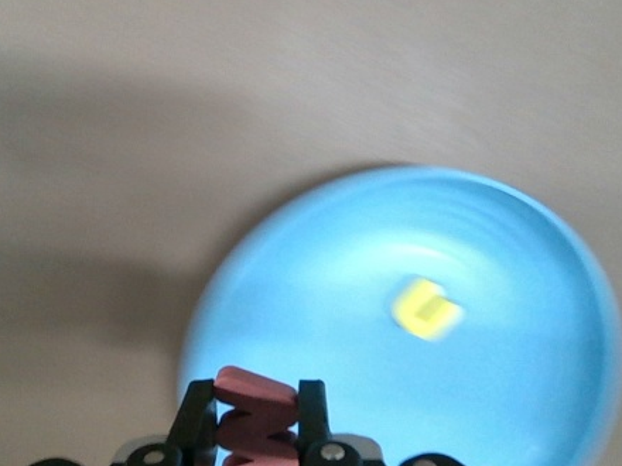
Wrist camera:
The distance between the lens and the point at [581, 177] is 27 centimetres.
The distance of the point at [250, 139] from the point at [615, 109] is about 17 centimetres.
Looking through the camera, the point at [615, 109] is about 26 centimetres away.
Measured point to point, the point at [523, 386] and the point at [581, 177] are 11 centimetres apart.
